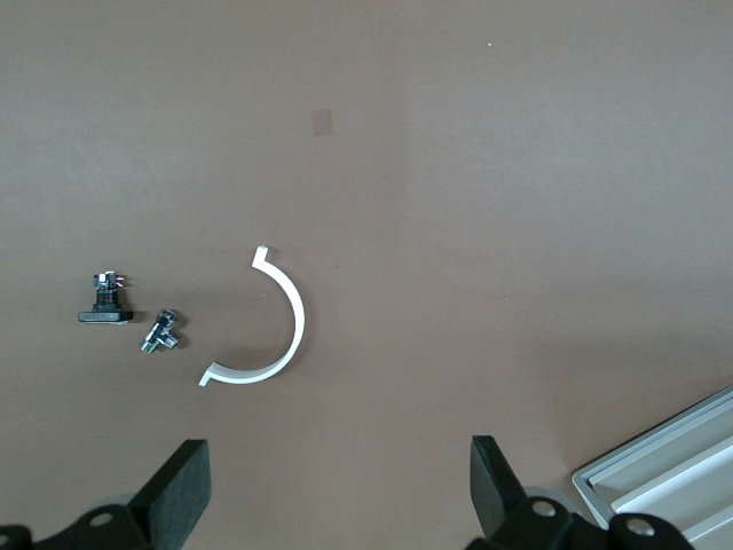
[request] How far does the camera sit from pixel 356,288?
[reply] around 56.7 cm
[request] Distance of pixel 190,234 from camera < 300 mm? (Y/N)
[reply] N
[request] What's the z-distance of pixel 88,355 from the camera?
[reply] around 58.4 cm
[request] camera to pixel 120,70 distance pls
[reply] around 52.7 cm
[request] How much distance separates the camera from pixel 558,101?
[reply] around 52.9 cm
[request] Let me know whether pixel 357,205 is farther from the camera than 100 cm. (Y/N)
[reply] N
